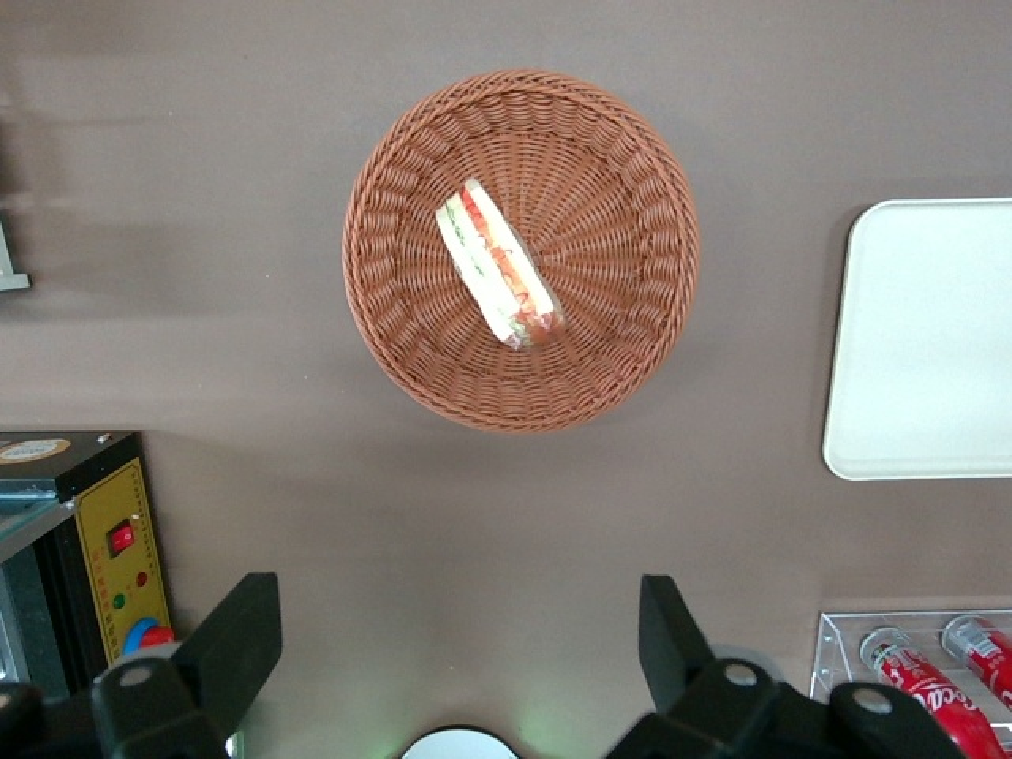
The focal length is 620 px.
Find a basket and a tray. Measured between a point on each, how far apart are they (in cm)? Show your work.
Basket: pixel (633, 340), depth: about 54.5 cm
Tray: pixel (925, 340), depth: about 57.5 cm
Difference across the image: about 28.3 cm
Depth difference = 57.5 - 54.5 = 3.0 cm
Total distance = sqrt(difference across the image^2 + depth difference^2) = sqrt(28.3^2 + 3.0^2) = 28.5 cm
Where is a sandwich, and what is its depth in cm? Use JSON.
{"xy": [500, 266], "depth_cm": 46.3}
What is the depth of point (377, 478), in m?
0.62
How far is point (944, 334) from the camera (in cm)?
57.3
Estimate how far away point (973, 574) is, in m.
0.64
